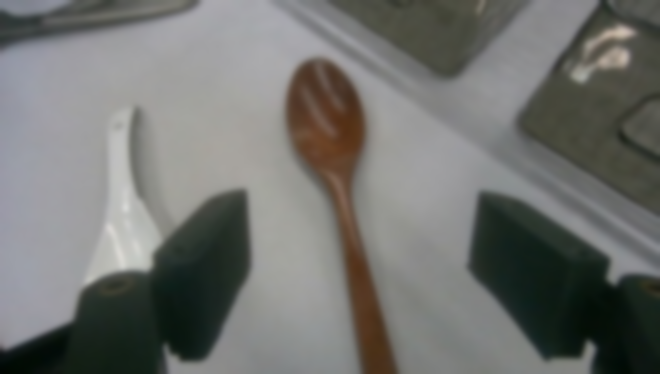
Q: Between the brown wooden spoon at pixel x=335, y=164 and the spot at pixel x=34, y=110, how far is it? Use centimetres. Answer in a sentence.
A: Between the spot at pixel x=34, y=110 and the brown wooden spoon at pixel x=335, y=164, the distance is 20.4 centimeters.
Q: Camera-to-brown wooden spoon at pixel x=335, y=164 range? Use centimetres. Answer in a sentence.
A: Along the camera's viewing axis, the brown wooden spoon at pixel x=335, y=164 is 17.0 centimeters out.
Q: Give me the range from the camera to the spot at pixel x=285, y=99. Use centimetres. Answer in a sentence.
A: Looking through the camera, the spot at pixel x=285, y=99 is about 20.3 centimeters away.
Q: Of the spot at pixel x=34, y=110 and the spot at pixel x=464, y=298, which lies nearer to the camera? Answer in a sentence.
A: In the depth comparison of the spot at pixel x=34, y=110 and the spot at pixel x=464, y=298, the closer one is the spot at pixel x=464, y=298.
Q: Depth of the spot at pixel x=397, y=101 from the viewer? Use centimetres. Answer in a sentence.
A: The camera sees the spot at pixel x=397, y=101 at a depth of 19.4 centimeters.
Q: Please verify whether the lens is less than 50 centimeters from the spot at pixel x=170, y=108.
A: yep
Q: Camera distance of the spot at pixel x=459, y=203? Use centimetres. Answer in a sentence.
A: The camera sees the spot at pixel x=459, y=203 at a depth of 17.1 centimeters.
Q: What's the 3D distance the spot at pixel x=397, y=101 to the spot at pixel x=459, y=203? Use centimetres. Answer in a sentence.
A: The vector from the spot at pixel x=397, y=101 to the spot at pixel x=459, y=203 has a length of 6.7 centimeters.
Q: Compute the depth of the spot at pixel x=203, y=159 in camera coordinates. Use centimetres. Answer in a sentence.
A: Looking through the camera, the spot at pixel x=203, y=159 is about 19.4 centimeters away.
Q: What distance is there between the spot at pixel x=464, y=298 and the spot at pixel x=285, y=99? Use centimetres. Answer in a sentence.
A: The spot at pixel x=464, y=298 and the spot at pixel x=285, y=99 sit about 14.4 centimeters from each other.
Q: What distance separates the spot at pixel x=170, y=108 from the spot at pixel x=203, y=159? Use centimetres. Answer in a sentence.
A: The real-world distance between the spot at pixel x=170, y=108 and the spot at pixel x=203, y=159 is approximately 4.4 centimeters.
